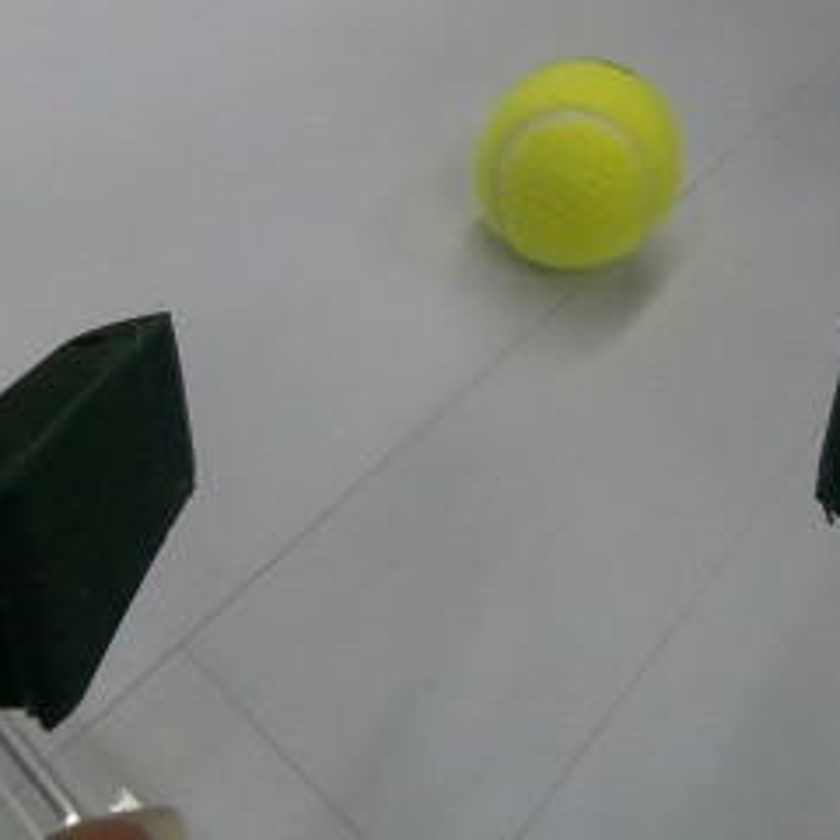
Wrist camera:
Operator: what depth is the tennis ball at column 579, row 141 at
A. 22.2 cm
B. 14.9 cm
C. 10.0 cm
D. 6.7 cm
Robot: A. 22.2 cm
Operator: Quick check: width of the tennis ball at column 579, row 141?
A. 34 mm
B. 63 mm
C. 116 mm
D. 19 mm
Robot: B. 63 mm
